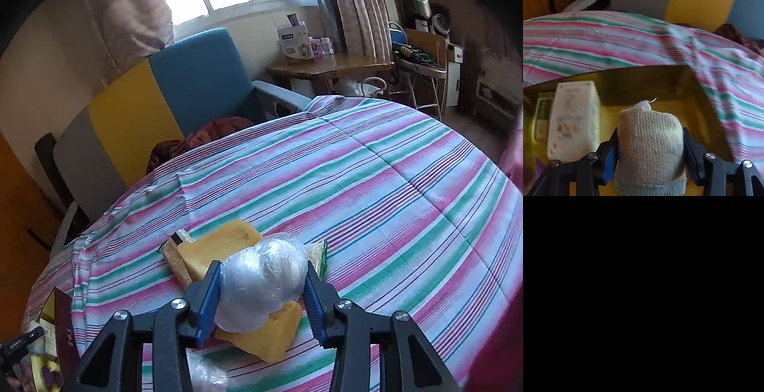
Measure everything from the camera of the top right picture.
From the look of it, the spot at (x=704, y=1) is 568 mm from the camera.
The distance from the camera to the white carton @ (x=573, y=116) is 128 mm.
The 3D distance between the spot at (x=639, y=129) and the spot at (x=740, y=148) comes to 194 mm.
The depth of the rolled knit sock @ (x=650, y=142) is 89 mm.
The range from the camera to the open yellow box @ (x=699, y=99) is 185 mm.
The estimated depth of the spot at (x=740, y=148) from the camera is 169 mm.
From the lens, the spot at (x=635, y=109) is about 102 mm away.
Comparing the spot at (x=568, y=169) and the spot at (x=639, y=129), the smaller distance from the camera belongs to the spot at (x=568, y=169).
